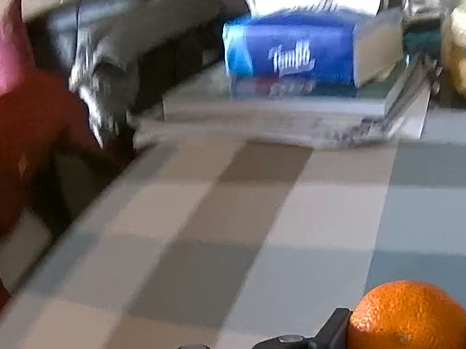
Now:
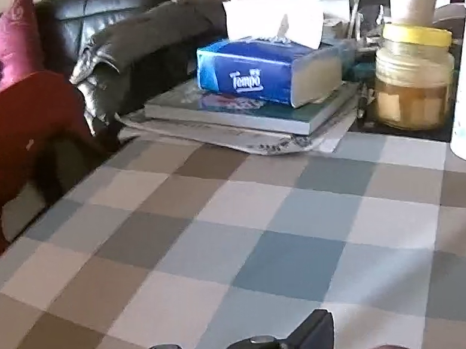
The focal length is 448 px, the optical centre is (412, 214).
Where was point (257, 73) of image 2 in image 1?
[306, 46]
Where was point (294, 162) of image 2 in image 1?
[377, 153]
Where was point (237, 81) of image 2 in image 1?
[278, 60]
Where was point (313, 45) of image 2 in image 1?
[370, 10]
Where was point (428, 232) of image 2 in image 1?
out of view
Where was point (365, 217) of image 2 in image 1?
out of view
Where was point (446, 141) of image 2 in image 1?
out of view
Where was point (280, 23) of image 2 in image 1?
out of view
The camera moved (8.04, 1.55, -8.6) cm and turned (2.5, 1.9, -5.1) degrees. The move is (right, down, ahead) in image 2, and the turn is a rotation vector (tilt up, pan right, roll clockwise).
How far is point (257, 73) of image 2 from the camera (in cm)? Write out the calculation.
In image 1: (306, 46)
Lens distortion: too large to triangulate
Depth ≈ 47.0 cm
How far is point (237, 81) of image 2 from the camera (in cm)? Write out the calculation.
In image 1: (278, 60)
Lens distortion: too large to triangulate
Depth ≈ 48.6 cm
